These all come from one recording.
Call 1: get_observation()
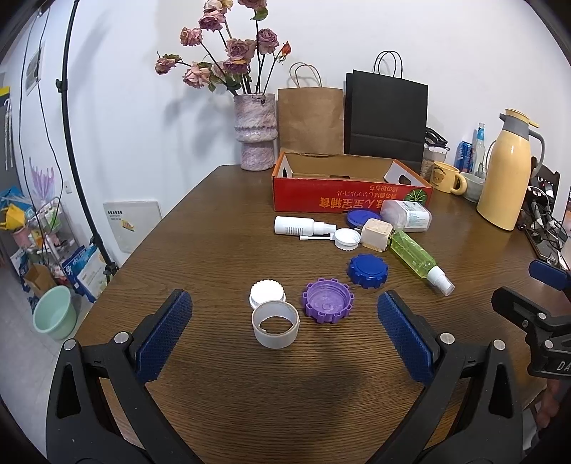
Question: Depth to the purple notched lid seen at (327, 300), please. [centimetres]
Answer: The depth is 22.2 cm.

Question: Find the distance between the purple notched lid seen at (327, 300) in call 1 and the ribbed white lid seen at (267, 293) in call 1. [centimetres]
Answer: Roughly 6.6 cm.

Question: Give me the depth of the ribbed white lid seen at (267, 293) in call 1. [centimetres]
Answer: It's 23.1 cm away.

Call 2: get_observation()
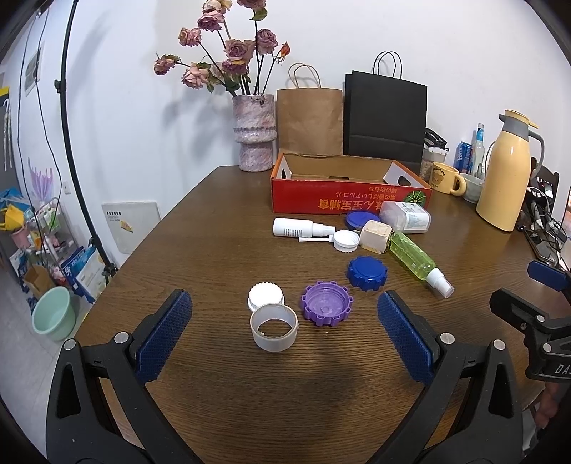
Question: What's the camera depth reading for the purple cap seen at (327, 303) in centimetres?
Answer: About 22.0 cm.

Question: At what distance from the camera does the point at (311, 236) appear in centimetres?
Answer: Its depth is about 33.8 cm.

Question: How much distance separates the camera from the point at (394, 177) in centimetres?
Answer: I'd estimate 52.5 cm.

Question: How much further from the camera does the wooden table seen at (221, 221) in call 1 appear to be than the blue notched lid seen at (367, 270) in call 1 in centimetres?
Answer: 13.9 cm, approximately.

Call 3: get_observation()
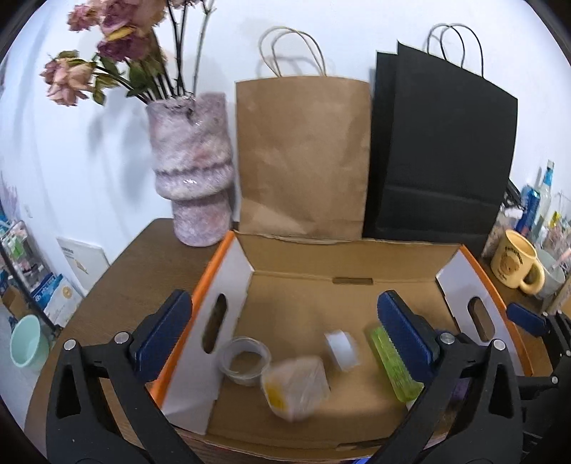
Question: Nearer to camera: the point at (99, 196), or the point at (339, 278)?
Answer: Pretty sure it's the point at (339, 278).

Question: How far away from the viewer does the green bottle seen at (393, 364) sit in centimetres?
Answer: I'd say 15.8 cm.

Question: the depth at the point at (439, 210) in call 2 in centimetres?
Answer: Its depth is about 44.1 cm.

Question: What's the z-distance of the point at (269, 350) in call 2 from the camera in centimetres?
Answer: I'd say 18.4 cm.

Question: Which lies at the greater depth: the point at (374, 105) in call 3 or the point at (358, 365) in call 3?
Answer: That's the point at (374, 105) in call 3.

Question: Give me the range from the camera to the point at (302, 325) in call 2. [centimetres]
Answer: I'd estimate 21.2 cm.

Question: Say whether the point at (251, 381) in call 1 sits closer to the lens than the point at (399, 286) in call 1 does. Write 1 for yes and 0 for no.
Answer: 1

